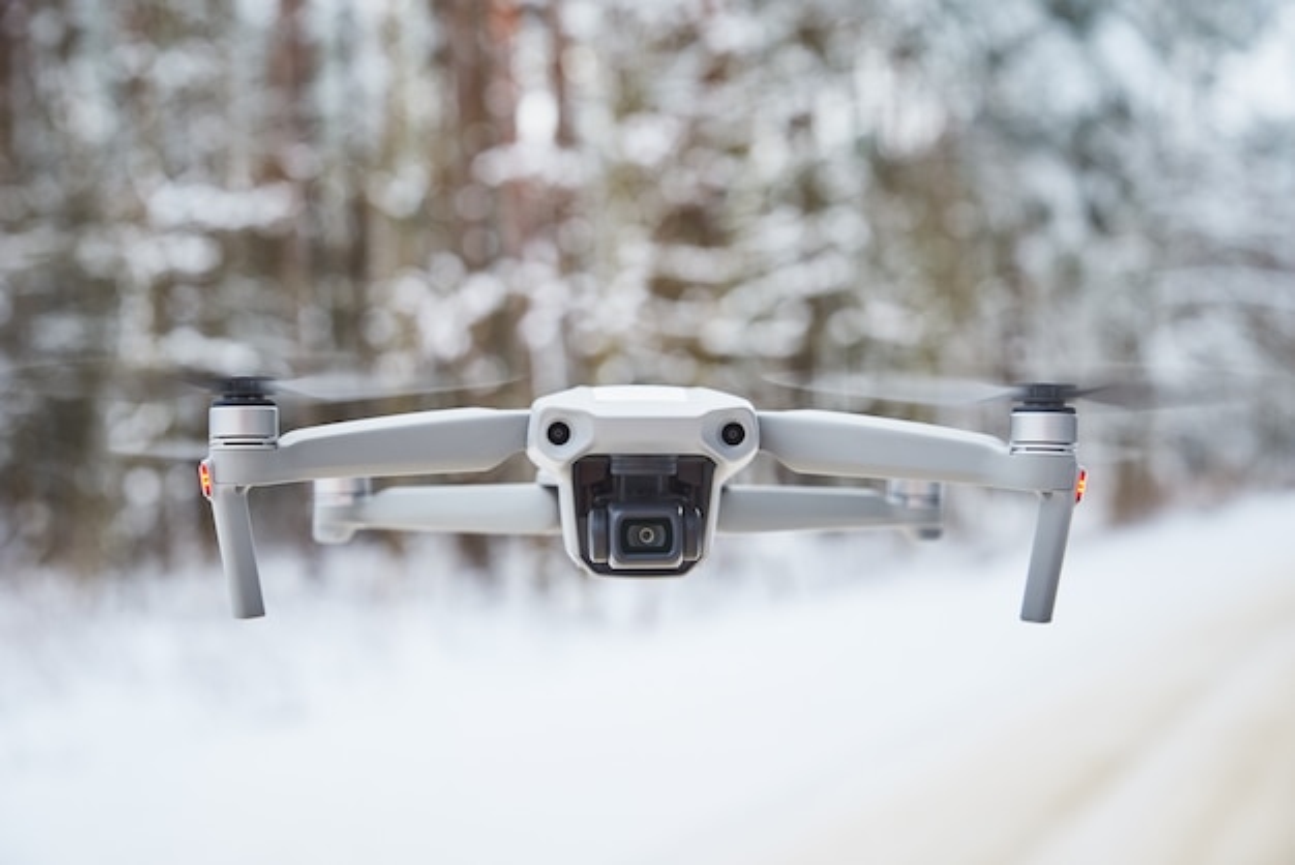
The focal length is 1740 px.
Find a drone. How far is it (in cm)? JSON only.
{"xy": [634, 476], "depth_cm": 50.4}
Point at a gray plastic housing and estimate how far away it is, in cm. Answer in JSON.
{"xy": [638, 437], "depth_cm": 48.2}
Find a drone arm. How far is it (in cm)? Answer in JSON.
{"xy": [340, 460], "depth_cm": 50.3}
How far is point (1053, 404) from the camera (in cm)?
52.5
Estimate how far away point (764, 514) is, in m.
0.604
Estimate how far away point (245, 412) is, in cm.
51.0
